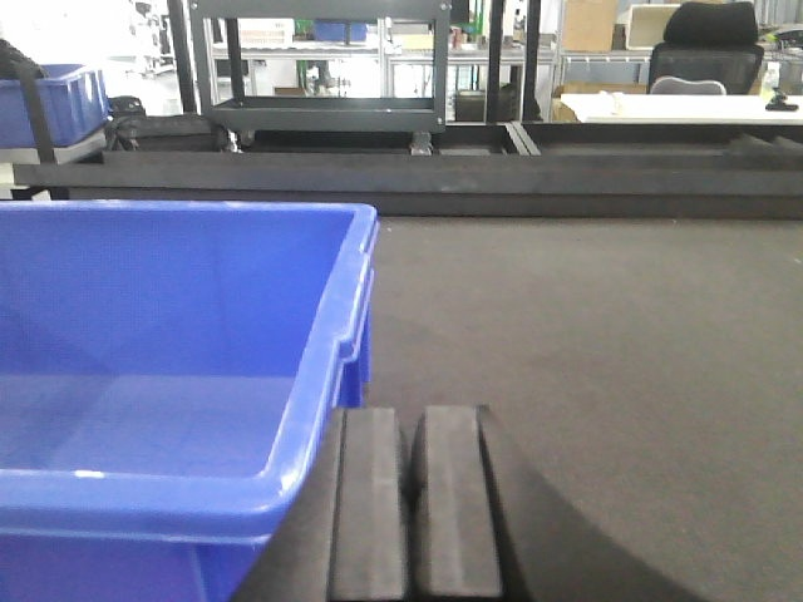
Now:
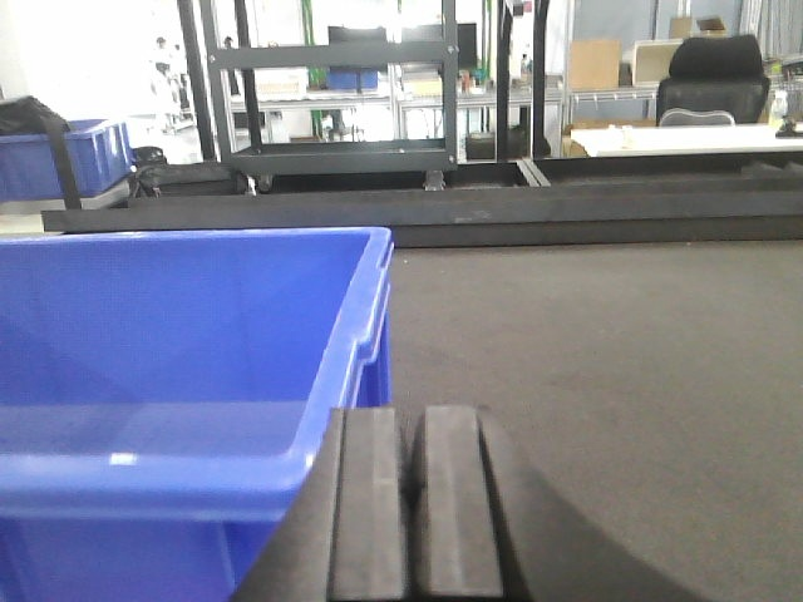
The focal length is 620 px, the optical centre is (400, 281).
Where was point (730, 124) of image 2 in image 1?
[721, 94]
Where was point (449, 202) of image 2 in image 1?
[436, 170]
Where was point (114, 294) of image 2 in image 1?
[87, 264]
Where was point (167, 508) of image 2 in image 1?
[135, 524]
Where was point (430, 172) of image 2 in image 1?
[418, 133]
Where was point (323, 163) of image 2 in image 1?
[307, 120]
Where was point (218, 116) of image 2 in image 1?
[200, 64]
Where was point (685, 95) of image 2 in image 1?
[678, 62]
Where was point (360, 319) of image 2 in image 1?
[342, 314]
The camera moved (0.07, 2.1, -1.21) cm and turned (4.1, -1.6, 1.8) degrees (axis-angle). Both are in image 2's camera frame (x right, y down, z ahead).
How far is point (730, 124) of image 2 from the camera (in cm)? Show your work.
Same point in image 1: (721, 94)
Lens distortion: small
Corrected for the turn = (721, 94) rotated by (-4.1, 1.6, -1.8) degrees = (731, 129)
Shift in y = 129 - 124 = 5 px, too small to triangulate
Depth by eye: about 279.5 cm
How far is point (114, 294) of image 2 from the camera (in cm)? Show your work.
Same point in image 1: (87, 264)
Lens distortion: small
Corrected for the turn = (87, 264) rotated by (-4.1, 1.6, -1.8) degrees = (108, 318)
Shift in y = 318 - 294 = 24 px
Pixels from centre = 318 - 281 = 37 px
Depth = (focal length * move down - pixels from centre * move ahead) / shift = (620 * 2.1 - 37 * (-1.21)) / 24 = (1302 - (-44.77)) / 24 = 1346.77 / 24 = 56.1 cm
